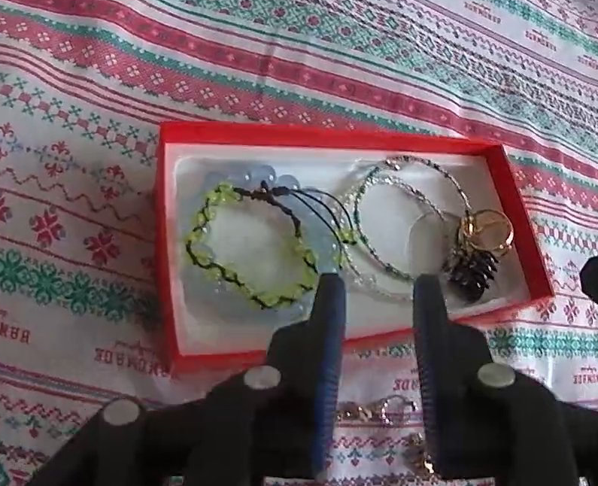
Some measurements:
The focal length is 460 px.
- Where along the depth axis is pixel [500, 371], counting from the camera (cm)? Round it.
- 8 cm
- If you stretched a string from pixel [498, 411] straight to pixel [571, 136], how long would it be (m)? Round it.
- 0.35 m
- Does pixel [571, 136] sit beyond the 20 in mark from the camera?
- No
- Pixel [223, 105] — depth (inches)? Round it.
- 10 in
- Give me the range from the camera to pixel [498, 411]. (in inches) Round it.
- 3 in
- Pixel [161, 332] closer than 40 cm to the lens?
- Yes
